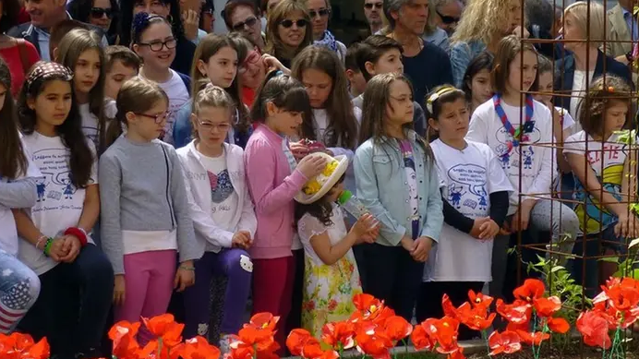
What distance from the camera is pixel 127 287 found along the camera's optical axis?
6331 mm

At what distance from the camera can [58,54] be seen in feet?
21.7

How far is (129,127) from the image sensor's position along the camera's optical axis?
6452 millimetres

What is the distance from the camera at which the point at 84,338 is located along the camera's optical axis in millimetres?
6142

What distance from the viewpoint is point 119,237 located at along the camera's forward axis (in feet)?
20.6

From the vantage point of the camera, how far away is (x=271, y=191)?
6715mm

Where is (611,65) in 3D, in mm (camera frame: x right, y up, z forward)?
(1920, 746, 8512)

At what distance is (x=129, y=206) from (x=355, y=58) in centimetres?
214

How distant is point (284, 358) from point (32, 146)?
5.22 ft

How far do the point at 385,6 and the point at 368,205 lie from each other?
204cm

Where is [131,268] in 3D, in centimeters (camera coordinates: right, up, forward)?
(-91, -43, 633)

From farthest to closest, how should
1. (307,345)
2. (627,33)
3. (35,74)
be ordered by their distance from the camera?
(627,33) > (35,74) > (307,345)

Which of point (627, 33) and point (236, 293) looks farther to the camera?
point (627, 33)

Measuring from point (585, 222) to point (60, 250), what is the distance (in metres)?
2.58

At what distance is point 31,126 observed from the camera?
6244mm

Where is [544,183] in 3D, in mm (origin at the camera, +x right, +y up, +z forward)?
(1324, -22, 7633)

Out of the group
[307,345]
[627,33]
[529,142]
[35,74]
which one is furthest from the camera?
[627,33]

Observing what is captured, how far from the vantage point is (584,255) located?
646cm

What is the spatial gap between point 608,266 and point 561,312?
1330 mm

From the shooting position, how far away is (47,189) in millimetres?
6223

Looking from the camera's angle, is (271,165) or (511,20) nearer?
(271,165)

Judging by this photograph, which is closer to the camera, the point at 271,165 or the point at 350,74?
the point at 271,165

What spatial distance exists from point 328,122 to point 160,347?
8.67ft
